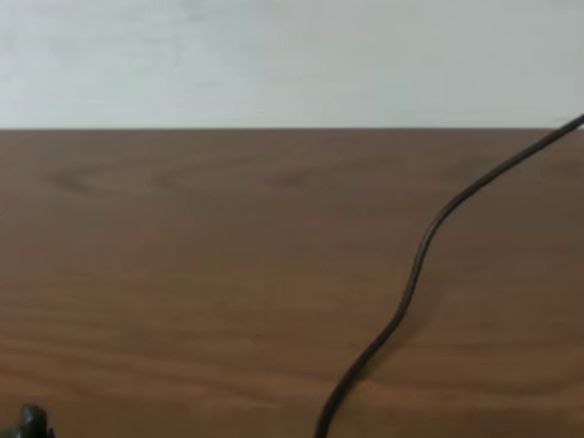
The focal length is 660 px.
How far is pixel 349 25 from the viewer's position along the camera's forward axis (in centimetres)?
57.7

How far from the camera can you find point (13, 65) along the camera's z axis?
66.0cm

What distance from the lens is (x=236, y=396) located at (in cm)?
33.8

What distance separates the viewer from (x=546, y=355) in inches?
13.22

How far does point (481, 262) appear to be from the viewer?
0.415 metres

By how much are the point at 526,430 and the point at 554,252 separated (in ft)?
0.517

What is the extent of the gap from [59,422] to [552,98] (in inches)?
18.49

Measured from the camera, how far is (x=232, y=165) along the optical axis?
0.581 m

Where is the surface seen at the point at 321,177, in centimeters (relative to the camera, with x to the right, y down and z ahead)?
(2.6, -3.4, 54.1)

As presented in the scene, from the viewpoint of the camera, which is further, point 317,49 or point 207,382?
point 317,49

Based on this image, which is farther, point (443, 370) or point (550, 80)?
point (550, 80)

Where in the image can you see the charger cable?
[420, 258]

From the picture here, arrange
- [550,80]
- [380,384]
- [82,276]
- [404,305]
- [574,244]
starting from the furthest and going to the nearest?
[550,80]
[82,276]
[574,244]
[404,305]
[380,384]

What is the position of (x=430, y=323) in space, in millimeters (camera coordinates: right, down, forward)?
(80, 60, 371)

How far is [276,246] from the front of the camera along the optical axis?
0.459 metres

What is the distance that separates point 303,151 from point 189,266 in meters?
0.187

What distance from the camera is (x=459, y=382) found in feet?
1.076

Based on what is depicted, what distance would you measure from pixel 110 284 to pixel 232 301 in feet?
0.282
